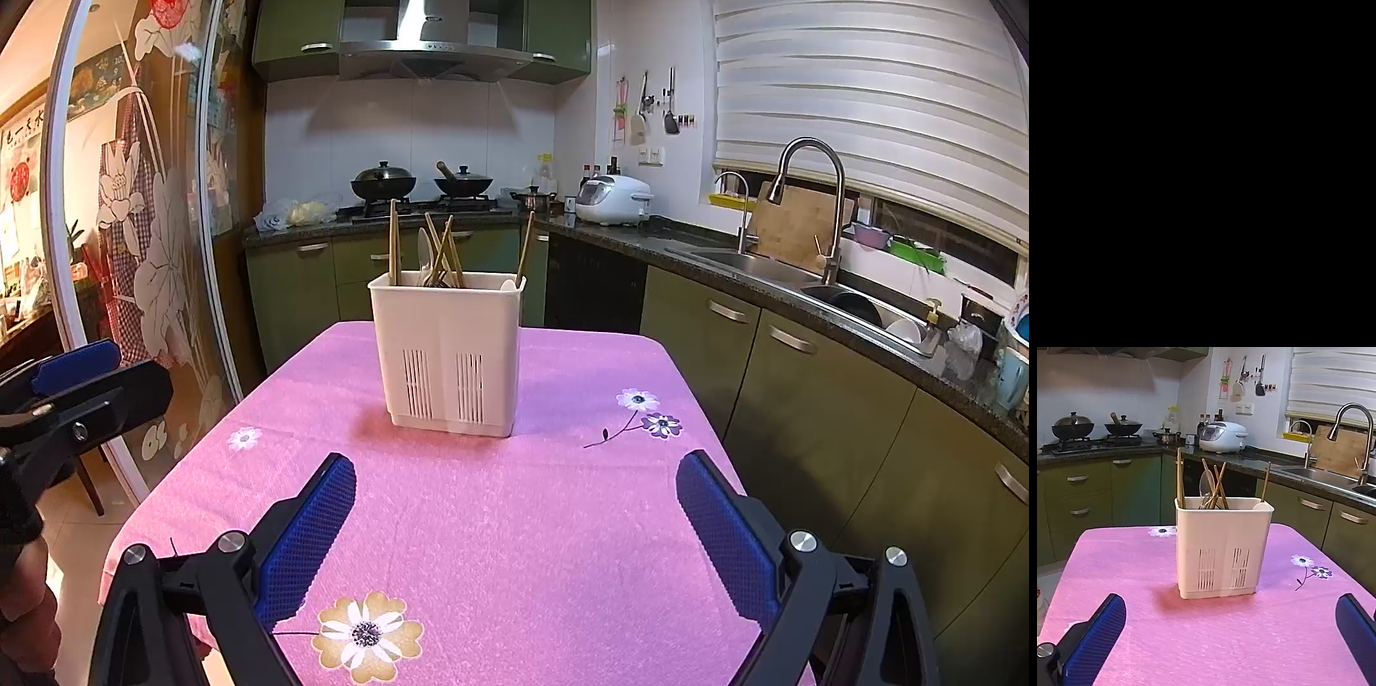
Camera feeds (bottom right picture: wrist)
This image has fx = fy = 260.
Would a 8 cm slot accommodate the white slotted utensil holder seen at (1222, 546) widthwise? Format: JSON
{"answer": false}
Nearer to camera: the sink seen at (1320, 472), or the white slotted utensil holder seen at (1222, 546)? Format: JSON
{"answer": "white slotted utensil holder"}
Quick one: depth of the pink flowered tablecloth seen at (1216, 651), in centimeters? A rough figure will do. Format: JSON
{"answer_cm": 31}
